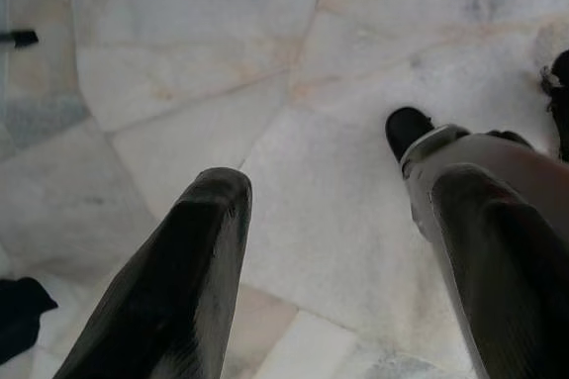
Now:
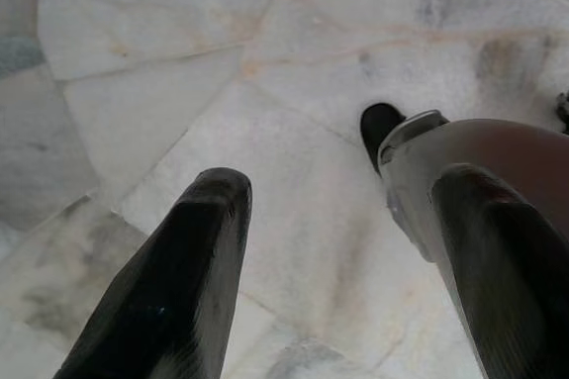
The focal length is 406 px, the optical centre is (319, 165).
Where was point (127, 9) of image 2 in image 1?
[166, 50]
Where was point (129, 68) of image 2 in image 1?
[176, 109]
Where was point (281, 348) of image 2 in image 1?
[369, 367]
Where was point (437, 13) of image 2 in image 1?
[486, 6]
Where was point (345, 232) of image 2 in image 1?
[421, 241]
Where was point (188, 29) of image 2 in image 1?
[231, 61]
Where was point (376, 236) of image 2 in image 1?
hidden
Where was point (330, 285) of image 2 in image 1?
[411, 297]
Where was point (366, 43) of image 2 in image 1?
[416, 48]
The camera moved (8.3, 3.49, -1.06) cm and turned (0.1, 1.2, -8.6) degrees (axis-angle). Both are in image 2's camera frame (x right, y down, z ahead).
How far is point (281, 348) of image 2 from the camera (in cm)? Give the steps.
Match in image 1: (369, 367)
Lens distortion: small
With the camera's turn undone = (369, 367) rotated by (-0.1, -1.2, 8.6) degrees = (330, 372)
Disparity in x = 330 − 281 = 49 px
Pixels from centre = 330 − 319 = 11 px
Depth = (focal length × move right − pixels from centre × move ahead) ÷ disparity = (406 × 8.3 − 11 × (-1.06)) ÷ 49 = (3369.8 − (-11.66)) ÷ 49 = 3381.46 ÷ 49 = 69.0 cm
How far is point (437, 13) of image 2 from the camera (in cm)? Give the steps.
Match in image 1: (486, 6)
Lens distortion: small
With the camera's turn undone = (486, 6) rotated by (-0.1, -1.2, 8.6) degrees = (498, 34)
Disparity in x = 498 − 437 = 61 px
Pixels from centre = 498 − 319 = 179 px
Depth = (focal length × move right − pixels from centre × move ahead) ÷ disparity = (406 × 8.3 − 179 × (-1.06)) ÷ 61 = (3369.8 − (-189.74)) ÷ 61 = 3559.54 ÷ 61 = 58.4 cm
